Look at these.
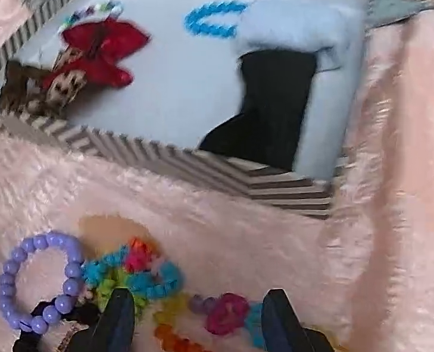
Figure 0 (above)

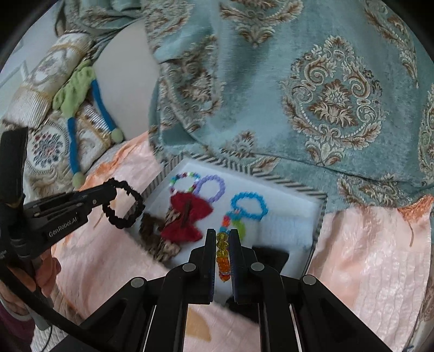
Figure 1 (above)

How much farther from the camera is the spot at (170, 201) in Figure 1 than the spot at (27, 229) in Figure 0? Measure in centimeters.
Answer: 10.3 centimetres
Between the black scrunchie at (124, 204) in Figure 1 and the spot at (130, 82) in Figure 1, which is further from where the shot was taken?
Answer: The spot at (130, 82) in Figure 1
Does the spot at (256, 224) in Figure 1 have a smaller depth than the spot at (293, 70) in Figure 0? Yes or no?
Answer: No
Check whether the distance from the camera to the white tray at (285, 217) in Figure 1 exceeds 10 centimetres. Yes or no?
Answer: Yes
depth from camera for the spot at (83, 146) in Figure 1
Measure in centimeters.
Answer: 54.5 centimetres
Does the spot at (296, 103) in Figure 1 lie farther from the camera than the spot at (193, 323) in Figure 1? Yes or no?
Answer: Yes
